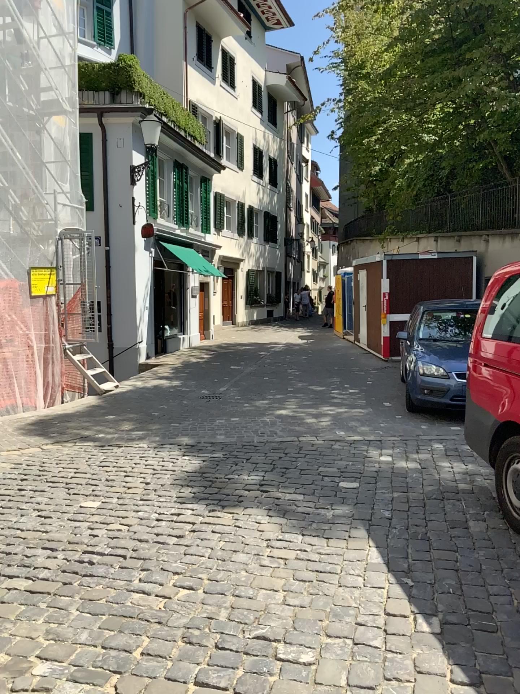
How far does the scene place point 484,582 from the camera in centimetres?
315

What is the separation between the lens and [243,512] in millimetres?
4203

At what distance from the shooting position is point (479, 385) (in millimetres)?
4434

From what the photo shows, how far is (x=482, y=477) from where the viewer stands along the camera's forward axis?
4902 mm

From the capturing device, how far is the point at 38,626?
2.67 metres

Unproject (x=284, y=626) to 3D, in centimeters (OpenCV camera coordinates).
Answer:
(11, 133, 274)

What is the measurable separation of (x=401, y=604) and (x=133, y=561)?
5.00ft

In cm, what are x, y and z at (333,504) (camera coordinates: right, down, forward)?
(54, 120, 438)

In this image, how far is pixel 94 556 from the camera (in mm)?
3438

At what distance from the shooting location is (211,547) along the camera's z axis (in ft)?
11.8

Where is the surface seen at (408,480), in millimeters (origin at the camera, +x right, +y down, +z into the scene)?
(1239, 1129, 4852)

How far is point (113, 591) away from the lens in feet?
9.89

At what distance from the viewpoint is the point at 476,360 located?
4.54m

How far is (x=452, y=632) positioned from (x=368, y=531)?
1.22 meters

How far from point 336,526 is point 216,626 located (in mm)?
1461
